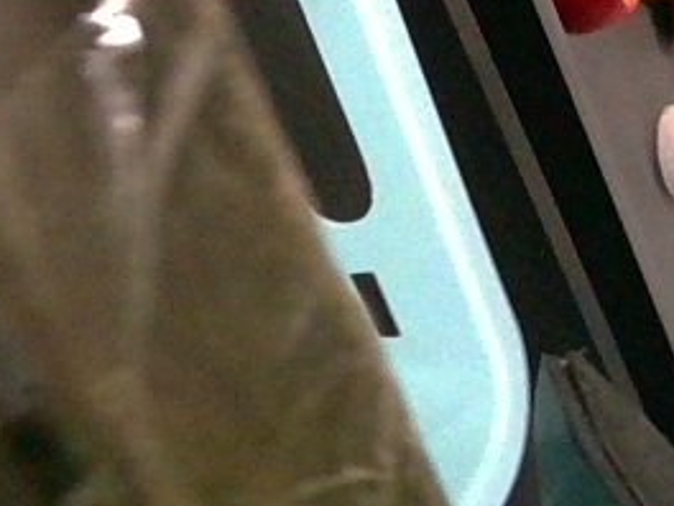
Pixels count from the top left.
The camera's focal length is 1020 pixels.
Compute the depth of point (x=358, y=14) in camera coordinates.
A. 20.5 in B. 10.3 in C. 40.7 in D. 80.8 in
B
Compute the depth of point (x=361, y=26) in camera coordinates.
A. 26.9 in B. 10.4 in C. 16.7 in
B
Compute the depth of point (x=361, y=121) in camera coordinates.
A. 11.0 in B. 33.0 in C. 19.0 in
A
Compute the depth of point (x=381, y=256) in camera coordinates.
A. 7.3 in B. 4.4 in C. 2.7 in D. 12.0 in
D
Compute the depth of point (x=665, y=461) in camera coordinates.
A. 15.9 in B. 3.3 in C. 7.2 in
B
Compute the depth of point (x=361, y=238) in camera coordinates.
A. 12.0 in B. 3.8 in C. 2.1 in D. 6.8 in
A
